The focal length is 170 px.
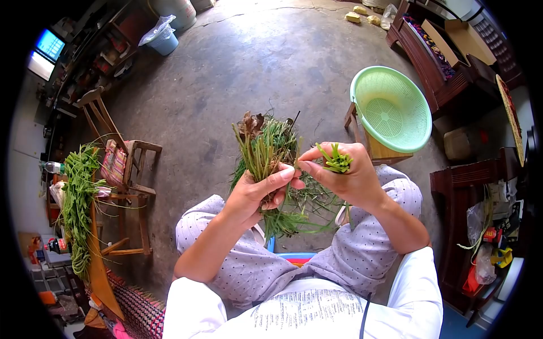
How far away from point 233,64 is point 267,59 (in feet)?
0.771

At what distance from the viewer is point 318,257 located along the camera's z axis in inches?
19.37

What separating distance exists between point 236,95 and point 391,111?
829 millimetres

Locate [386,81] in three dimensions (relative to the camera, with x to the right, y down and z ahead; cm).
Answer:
(43.5, -34.4, 50.6)

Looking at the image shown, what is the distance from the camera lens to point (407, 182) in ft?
1.040

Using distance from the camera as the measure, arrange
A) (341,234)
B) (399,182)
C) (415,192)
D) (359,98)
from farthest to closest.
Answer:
(359,98)
(341,234)
(399,182)
(415,192)

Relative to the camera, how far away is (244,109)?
938mm

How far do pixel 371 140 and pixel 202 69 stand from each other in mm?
1179

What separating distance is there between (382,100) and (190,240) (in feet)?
2.568

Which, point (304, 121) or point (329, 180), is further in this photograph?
point (304, 121)

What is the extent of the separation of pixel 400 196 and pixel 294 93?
0.792 metres

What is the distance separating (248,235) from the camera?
469 millimetres

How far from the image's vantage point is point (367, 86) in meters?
0.533

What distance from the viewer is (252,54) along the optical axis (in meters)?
0.983

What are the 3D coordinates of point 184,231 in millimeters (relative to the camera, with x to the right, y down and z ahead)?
(-194, 135, 329)

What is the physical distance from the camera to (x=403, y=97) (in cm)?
50.6

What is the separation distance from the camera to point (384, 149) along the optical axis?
0.524 m

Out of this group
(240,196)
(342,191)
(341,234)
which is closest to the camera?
(342,191)

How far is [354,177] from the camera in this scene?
7.55 inches

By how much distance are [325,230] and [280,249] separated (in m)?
0.248

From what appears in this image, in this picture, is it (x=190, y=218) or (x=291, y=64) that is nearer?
(x=190, y=218)

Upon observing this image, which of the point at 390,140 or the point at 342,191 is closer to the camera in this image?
the point at 342,191

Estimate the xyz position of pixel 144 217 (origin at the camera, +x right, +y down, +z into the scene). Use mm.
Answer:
(-857, 313, 893)
